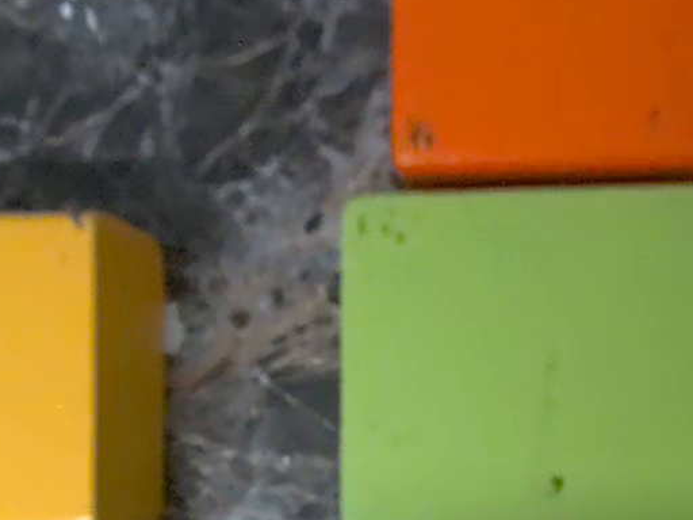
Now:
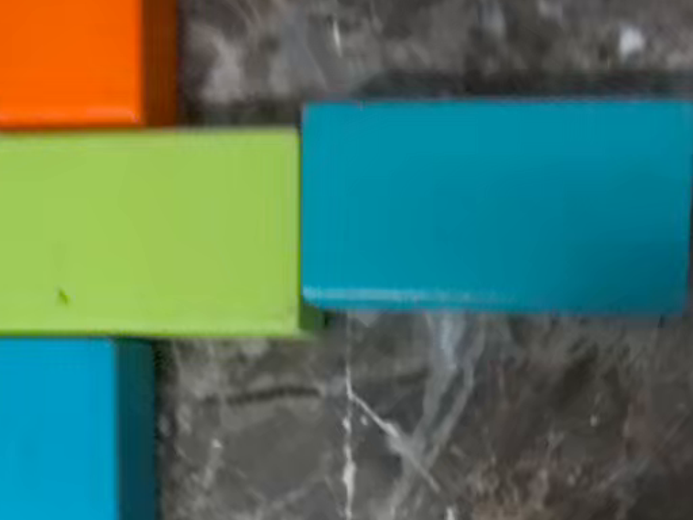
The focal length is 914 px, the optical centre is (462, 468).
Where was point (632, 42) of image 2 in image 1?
out of view
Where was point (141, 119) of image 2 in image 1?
out of view
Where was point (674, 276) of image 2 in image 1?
out of view
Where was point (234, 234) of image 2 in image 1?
out of view
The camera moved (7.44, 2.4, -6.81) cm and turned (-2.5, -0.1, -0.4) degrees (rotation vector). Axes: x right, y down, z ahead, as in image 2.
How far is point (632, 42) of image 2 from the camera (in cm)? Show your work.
Match in image 1: out of view, so can't triangulate
Depth ~ 15.0 cm
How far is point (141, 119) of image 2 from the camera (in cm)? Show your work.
Match in image 1: out of view, so can't triangulate
Depth ~ 14.9 cm
